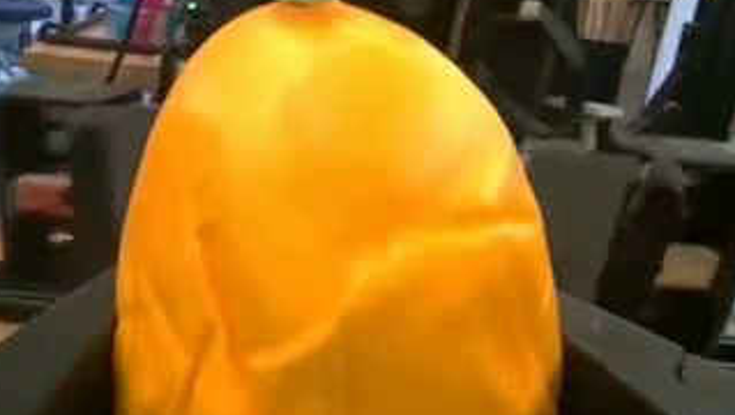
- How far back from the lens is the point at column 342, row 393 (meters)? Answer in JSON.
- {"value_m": 0.071}
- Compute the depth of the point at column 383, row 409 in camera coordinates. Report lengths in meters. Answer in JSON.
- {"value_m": 0.072}
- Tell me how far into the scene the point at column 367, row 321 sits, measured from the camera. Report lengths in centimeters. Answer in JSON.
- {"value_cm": 7.1}
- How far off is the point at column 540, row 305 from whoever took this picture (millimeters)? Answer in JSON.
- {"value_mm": 81}
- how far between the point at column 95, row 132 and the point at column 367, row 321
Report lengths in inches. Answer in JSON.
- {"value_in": 4.5}
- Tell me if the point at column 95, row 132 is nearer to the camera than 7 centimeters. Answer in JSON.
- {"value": false}
